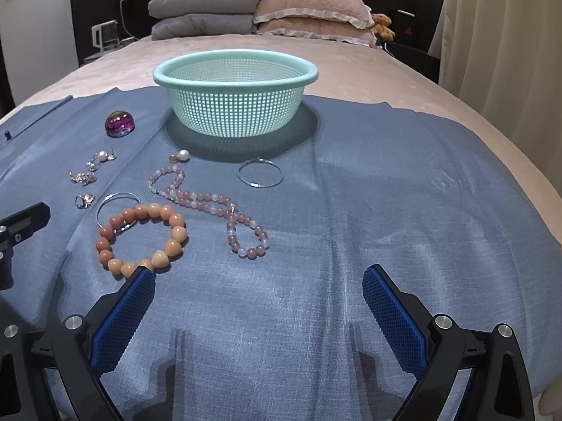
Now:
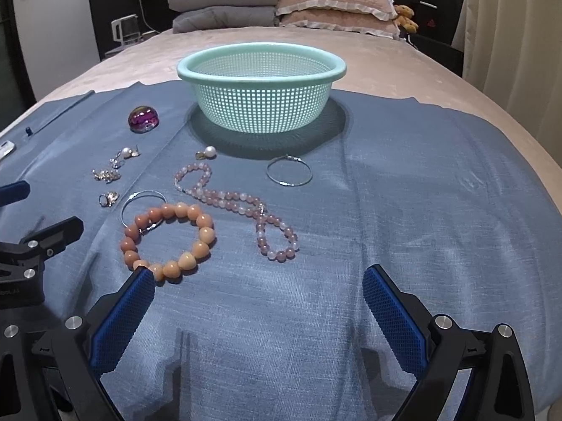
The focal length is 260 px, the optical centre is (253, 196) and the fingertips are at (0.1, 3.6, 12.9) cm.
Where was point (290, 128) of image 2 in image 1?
[262, 132]
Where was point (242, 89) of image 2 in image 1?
[215, 94]
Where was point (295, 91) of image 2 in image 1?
[267, 95]
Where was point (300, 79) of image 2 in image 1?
[272, 84]
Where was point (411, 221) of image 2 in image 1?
[382, 219]
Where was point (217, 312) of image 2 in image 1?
[189, 309]
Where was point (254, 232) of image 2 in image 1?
[225, 231]
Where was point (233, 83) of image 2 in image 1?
[208, 87]
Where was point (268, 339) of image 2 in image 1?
[240, 335]
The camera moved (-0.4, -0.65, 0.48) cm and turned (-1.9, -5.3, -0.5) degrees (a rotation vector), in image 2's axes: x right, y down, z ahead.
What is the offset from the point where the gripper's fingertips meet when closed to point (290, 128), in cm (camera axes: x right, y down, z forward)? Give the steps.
Same point in image 1: (262, 132)
Lens distortion: small
With the camera's turn undone = (262, 132) rotated by (1.9, 5.3, 0.5) degrees = (287, 122)
Shift in y = 122 - 128 = -6 px, too small to triangulate
Depth by eye ≈ 27.5 cm
Right of the camera ≈ 4.1 cm
Down from the camera ≈ -7.5 cm
From the fingertips = (right, down, depth) - fingertips = (4.1, -7.5, 27.5) - (0.1, 3.6, 12.9) = (4.0, -11.1, 14.6) cm
Would the fingertips close on that exact spot? no
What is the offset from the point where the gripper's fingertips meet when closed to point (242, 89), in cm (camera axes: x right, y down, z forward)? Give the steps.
Same point in image 1: (215, 94)
Lens distortion: small
With the camera's turn undone = (215, 94) rotated by (1.9, 5.3, 0.5) degrees = (240, 85)
Shift in y = 85 - 89 = -4 px, too small to triangulate
Depth by eye ≈ 22.1 cm
Right of the camera ≈ -1.0 cm
Down from the camera ≈ -9.7 cm
From the fingertips = (right, down, depth) - fingertips = (-1.0, -9.7, 22.1) - (0.1, 3.6, 12.9) = (-1.1, -13.3, 9.2) cm
Would the fingertips close on that exact spot? no
